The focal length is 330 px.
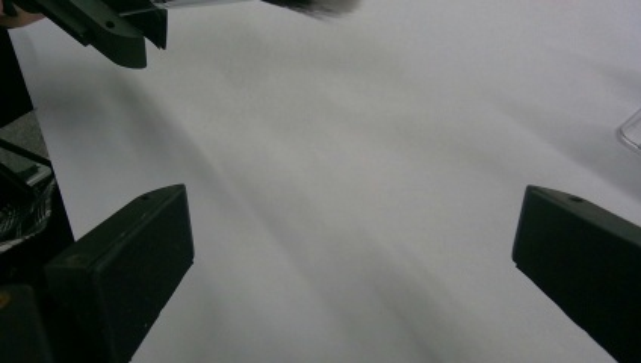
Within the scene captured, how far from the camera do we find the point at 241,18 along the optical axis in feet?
0.925

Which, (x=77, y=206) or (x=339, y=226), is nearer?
(x=339, y=226)

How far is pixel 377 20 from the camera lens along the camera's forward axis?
25.4cm

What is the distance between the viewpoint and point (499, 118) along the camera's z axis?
0.643 feet

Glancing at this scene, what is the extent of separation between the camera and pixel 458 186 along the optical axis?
7.12 inches

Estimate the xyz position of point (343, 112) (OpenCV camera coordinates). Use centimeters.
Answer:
(1.6, -4.5, 21.7)

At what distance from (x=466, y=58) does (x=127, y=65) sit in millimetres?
203

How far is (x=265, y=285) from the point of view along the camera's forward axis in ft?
0.568

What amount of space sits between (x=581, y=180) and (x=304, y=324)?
16.1cm

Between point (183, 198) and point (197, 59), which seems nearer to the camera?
point (183, 198)

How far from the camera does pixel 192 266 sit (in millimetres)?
184

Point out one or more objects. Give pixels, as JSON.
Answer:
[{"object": "blurred tuft", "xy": [318, 6]}]

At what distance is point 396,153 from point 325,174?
44 mm

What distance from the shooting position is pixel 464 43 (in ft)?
0.750

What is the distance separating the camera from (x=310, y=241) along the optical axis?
7.09 inches

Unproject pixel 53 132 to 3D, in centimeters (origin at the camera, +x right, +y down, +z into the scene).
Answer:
(-20.7, -3.8, 25.4)

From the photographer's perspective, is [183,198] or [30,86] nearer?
[183,198]

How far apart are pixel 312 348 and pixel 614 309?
0.400 feet
